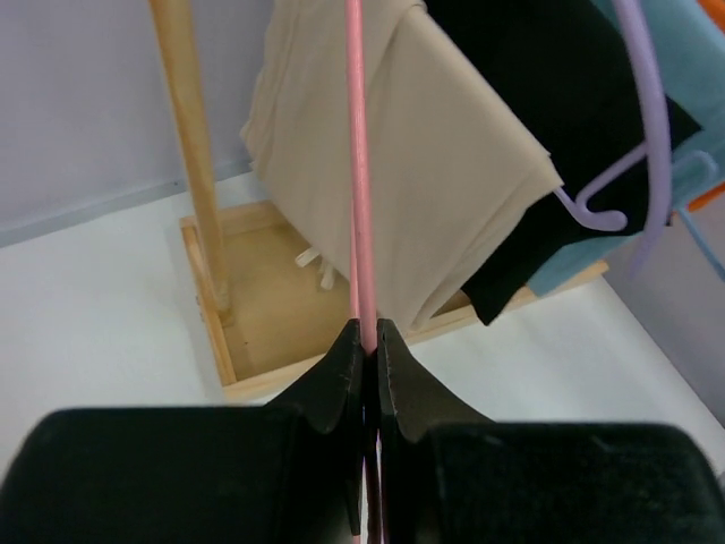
Distance of point (x=702, y=340) from the lens? Answer: Around 656 millimetres
Depth difference? point (x=576, y=305) vs. point (x=22, y=406). Answer: Around 213 millimetres
For this image, is the camera closer to point (x=286, y=187) or not, when compared with point (x=599, y=287)? Answer: Yes
Next, the distance between point (x=163, y=181) and point (x=599, y=287). Answer: Around 687 millimetres
Taking depth into account, what's the distance between point (x=576, y=305) and point (x=702, y=340)? Answer: Around 188 millimetres
